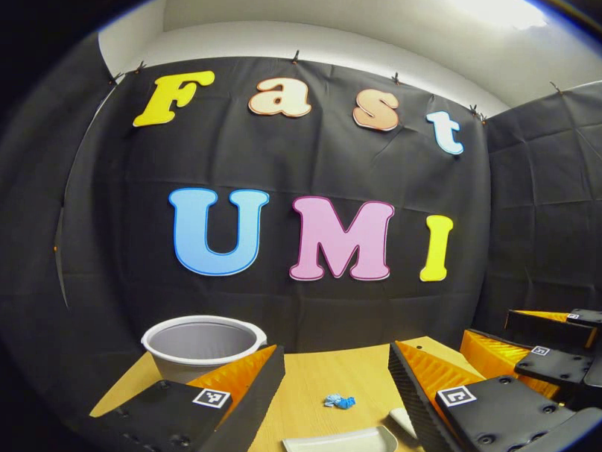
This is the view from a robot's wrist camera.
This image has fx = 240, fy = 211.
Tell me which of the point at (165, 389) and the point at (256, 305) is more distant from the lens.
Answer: the point at (256, 305)
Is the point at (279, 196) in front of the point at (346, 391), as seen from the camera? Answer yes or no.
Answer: no
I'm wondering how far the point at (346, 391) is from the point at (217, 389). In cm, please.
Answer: 53.1 cm
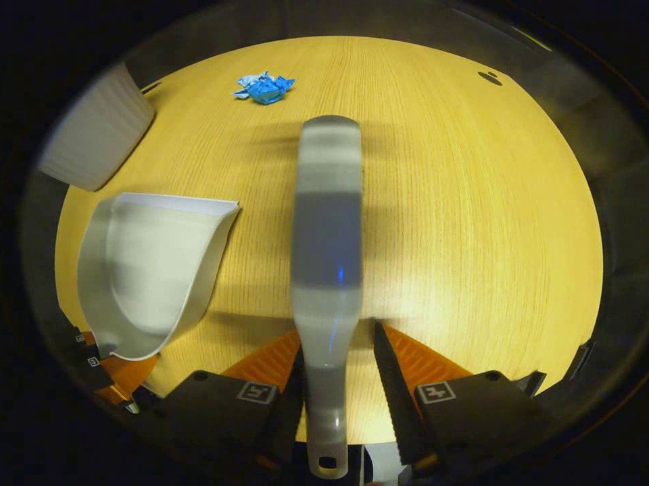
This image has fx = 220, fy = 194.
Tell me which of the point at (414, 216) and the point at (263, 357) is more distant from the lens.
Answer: the point at (414, 216)
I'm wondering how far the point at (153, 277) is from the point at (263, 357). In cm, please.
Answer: 15.7 cm
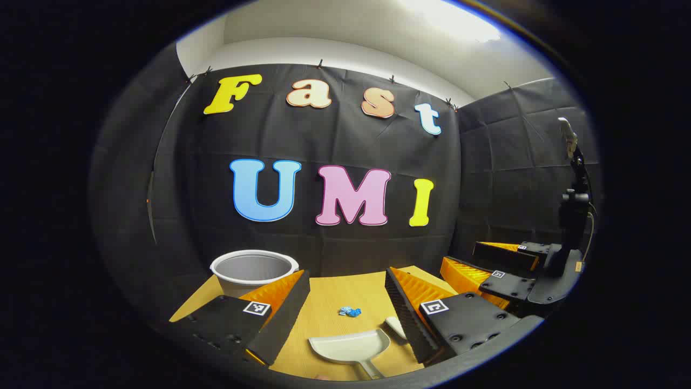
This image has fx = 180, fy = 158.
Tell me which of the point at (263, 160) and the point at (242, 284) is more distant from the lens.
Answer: the point at (263, 160)
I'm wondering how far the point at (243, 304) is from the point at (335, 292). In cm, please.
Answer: 62.3 cm
